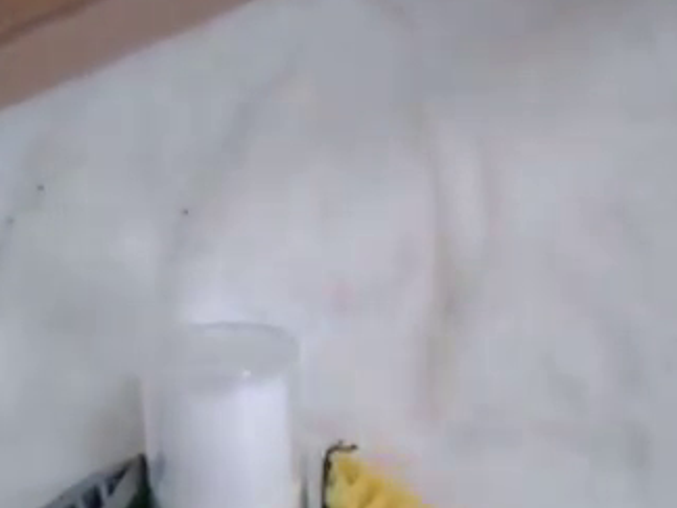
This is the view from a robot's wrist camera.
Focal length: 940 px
i need the depth for the point at (126, 189)
Answer in centimeters.
Answer: 13.7
Identify whichever of the point at (500, 270) and the point at (251, 465) lies farther from the camera.
Answer: point at (500, 270)
What's the range from the camera to the point at (216, 124)? Answer in centimeters.
Answer: 13.9
What's the distance to the point at (214, 318) from the camera position? Answer in centimeters.
Answer: 13.9
Tell me how far into the scene the point at (59, 350) sits, measured from the camera. Answer in centimeters.
Answer: 13.6
What's the depth of the point at (335, 208) in this frame? Answer in centimeters.
Answer: 14.2
